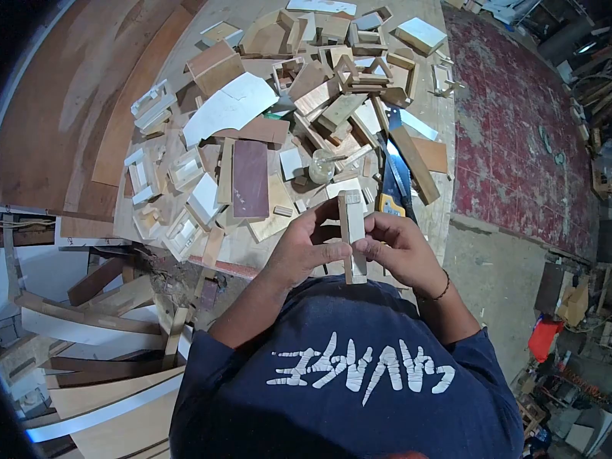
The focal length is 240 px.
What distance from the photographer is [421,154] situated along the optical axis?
613 mm

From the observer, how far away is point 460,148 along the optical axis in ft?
3.972

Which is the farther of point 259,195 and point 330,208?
point 259,195

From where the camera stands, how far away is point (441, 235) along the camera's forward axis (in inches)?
25.07

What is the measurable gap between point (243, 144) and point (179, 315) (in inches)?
51.40

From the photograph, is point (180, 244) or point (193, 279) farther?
point (193, 279)

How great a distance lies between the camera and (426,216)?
0.641 metres

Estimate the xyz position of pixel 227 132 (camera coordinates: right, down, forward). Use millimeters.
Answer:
(-227, -272, 599)

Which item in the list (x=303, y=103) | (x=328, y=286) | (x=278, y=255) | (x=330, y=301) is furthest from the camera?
(x=303, y=103)

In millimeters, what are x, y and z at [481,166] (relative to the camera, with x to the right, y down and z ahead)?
(1169, -445, 1223)

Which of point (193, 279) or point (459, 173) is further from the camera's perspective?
point (193, 279)

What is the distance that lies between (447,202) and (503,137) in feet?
4.384

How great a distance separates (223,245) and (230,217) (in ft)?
0.283

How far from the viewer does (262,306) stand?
31.6cm

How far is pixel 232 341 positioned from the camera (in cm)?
33.4

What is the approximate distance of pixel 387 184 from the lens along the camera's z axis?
618 mm

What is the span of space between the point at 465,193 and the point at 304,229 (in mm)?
1376

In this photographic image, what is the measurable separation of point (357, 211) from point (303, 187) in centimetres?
38.5

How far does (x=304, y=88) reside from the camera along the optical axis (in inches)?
22.01

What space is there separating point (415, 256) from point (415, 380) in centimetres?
14.0

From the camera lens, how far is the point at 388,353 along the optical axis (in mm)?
228

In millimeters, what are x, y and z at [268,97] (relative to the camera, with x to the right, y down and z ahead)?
(-114, -372, 584)

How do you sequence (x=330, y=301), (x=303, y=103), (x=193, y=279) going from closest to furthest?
1. (x=330, y=301)
2. (x=303, y=103)
3. (x=193, y=279)
